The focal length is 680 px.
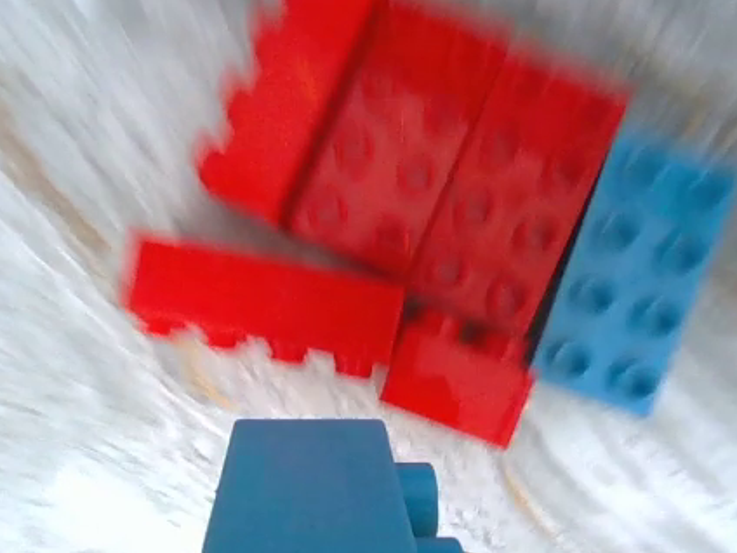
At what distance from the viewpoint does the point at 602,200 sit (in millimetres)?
167

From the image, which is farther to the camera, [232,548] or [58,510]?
[58,510]

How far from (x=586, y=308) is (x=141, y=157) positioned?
0.122 metres

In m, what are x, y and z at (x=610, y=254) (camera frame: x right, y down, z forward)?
(0.057, -0.005, 0.166)

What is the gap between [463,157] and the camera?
16.6 cm

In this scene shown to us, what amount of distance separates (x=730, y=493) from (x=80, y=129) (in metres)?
0.203

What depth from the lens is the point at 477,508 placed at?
0.606ft

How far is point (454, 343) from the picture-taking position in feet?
0.508

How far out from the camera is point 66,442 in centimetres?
18.3

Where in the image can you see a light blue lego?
(633,287)

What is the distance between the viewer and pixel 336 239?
16.3 cm

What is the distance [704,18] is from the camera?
189 mm

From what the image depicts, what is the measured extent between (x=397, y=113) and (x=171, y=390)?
9.5 centimetres

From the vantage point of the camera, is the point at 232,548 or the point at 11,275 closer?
the point at 232,548

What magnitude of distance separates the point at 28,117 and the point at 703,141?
0.597 ft

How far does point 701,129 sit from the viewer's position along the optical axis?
0.617 ft

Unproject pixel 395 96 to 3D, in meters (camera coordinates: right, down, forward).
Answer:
(0.006, -0.042, 0.164)

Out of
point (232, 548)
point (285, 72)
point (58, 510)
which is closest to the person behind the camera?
point (232, 548)
